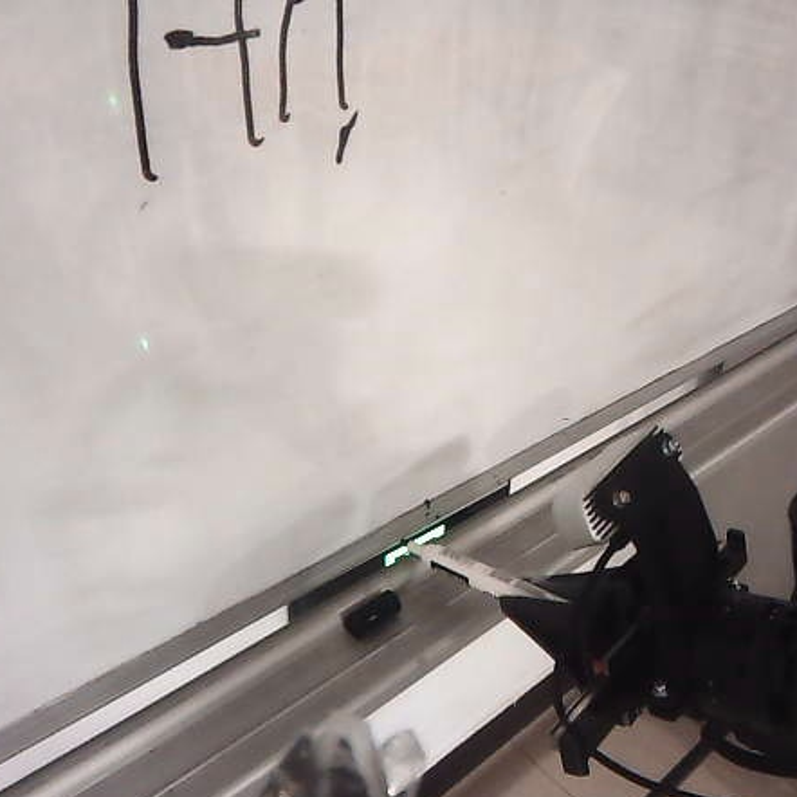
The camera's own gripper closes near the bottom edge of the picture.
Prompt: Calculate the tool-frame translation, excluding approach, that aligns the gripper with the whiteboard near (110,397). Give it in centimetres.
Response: 10.3 to the left, 6.2 down

